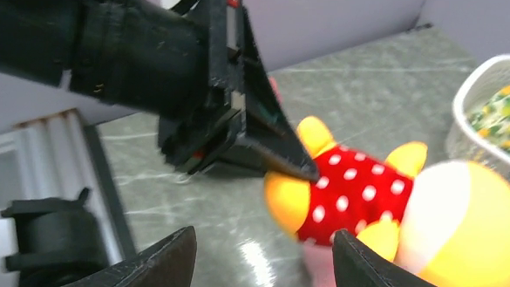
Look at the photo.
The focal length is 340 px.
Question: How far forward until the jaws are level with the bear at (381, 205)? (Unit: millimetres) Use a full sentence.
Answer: The approach-axis offset between the TCP and the bear at (381, 205) is 55 mm.

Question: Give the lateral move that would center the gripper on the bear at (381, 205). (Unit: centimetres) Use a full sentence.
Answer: The side offset from the fingertips to the bear at (381, 205) works out to 7.4 cm right.

